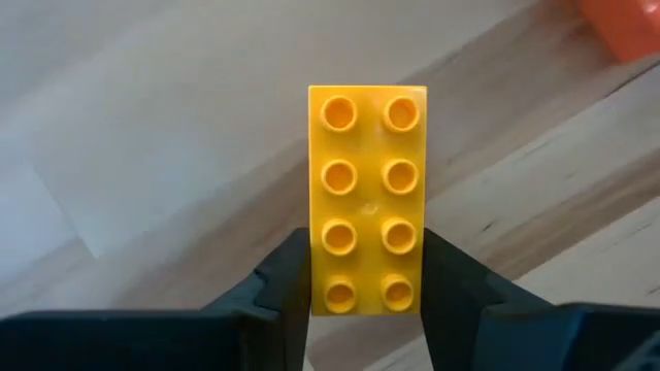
**If you measured the yellow brick at column 367, row 199 with a tape, what would you get along its longest side (centimeters)? Digits only.**
6.2

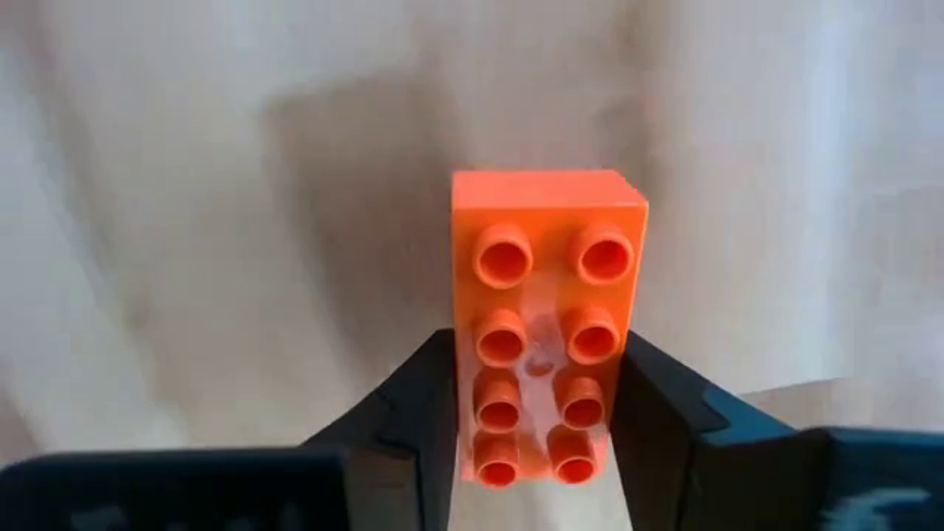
**If you measured the orange eight-stud block at column 545, row 347 with a tape, what would you get along its longest side (centimeters)? Digits only.**
6.2

